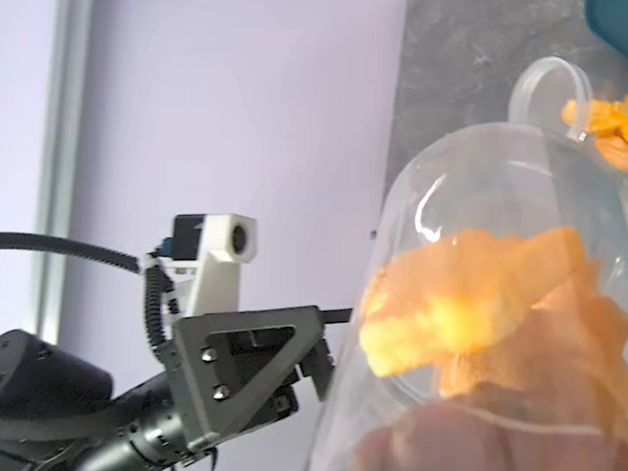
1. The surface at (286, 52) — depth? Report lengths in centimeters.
78.5 cm
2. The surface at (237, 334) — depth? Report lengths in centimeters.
33.7 cm
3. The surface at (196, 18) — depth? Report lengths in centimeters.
75.1 cm
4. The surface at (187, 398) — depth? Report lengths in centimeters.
31.9 cm
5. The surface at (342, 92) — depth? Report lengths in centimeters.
81.1 cm
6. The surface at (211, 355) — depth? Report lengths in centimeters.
32.4 cm
